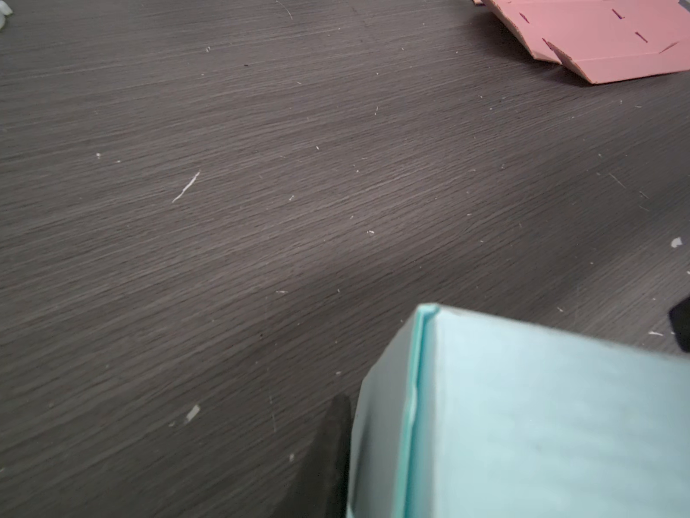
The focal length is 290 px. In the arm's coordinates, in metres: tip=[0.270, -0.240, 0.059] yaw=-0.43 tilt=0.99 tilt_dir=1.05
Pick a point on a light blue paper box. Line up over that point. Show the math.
Light blue paper box: pixel (516, 419)
Spot straight below the gripper: (356, 417)
Error right in the image ≈ 0.018 m
Error up in the image ≈ -0.002 m
Image right, in the arm's axes = (cos(yaw), sin(yaw)) = (cos(-0.43), sin(-0.43)) = (0.909, -0.417)
Image up, in the arm's axes = (-sin(yaw), cos(yaw)) = (0.417, 0.909)
Move = error right × image right + error up × image up = 0.018 × (0.909, -0.417) + (-0.002) × (0.417, 0.909) = (0.016, -0.009) m
New position = tip + move = (0.270, -0.240) + (0.016, -0.009) = (0.286, -0.249) m
Length of the move = √(0.016² + (-0.009)²) = 0.018 m
Lined up before moving (within 0.02 m)? 0.018 < 0.02, so yes
